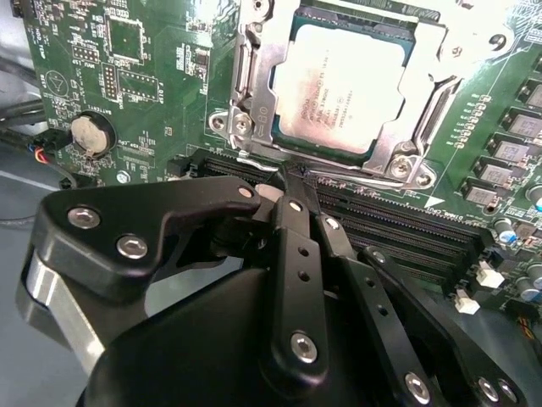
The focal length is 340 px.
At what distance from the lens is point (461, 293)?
6.23 inches

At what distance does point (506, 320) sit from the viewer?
0.17m

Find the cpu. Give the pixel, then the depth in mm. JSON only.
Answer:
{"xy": [339, 85], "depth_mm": 124}

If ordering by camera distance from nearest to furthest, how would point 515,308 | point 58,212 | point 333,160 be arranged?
point 58,212 → point 333,160 → point 515,308

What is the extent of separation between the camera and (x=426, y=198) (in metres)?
0.15

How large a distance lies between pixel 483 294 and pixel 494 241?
2.6cm

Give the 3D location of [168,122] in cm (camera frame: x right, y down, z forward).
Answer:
(-4.8, -3.8, 16.0)

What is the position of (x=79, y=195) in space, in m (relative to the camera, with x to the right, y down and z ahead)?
(-0.042, -0.001, 0.074)

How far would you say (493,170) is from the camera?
0.13 metres

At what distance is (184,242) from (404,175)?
0.310 feet

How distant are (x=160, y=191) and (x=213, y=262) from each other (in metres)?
0.04

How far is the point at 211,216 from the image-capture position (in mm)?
96

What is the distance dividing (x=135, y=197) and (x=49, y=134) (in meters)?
0.13

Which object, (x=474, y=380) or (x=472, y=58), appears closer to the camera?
(x=474, y=380)

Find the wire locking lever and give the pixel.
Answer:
(255,164)

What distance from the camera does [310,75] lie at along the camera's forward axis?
0.12 meters

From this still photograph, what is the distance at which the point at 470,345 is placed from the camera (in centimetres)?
9.0

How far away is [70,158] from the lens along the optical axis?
18.8 cm

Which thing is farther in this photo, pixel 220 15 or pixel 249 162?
pixel 249 162
